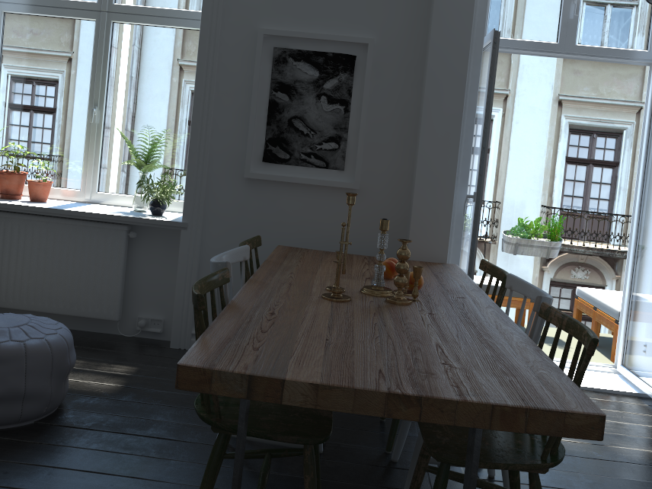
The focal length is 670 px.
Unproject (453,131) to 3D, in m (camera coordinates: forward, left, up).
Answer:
(3.72, -0.71, 0.63)

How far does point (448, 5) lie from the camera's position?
143 inches

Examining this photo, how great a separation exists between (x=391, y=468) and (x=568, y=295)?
10495mm

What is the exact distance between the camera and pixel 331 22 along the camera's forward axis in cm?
386

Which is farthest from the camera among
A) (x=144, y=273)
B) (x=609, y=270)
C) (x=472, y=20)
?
(x=609, y=270)

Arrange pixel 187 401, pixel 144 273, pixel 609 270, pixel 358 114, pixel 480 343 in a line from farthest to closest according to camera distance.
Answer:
pixel 609 270, pixel 144 273, pixel 358 114, pixel 187 401, pixel 480 343

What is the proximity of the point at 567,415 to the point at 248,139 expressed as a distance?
2.73 m

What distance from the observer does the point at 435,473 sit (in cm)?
233

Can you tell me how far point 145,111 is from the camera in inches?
175

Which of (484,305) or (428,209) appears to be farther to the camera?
(428,209)

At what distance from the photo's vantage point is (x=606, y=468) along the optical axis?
310 centimetres

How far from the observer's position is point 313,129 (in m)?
3.94

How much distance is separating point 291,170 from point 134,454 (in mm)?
1865

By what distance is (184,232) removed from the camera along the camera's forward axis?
403 centimetres

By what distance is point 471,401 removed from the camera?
5.34 ft

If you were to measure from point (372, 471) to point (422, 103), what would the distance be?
198cm

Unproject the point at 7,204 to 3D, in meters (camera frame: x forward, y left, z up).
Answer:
(4.04, 1.94, 0.24)

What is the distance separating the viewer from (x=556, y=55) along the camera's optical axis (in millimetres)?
4331

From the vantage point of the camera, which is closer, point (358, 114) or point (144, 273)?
point (358, 114)

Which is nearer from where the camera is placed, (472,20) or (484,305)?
(484,305)

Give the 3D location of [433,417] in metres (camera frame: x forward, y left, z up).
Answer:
(1.63, -0.25, -0.40)

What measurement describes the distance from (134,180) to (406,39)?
204 centimetres

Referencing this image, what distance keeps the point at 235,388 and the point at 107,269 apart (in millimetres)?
2733
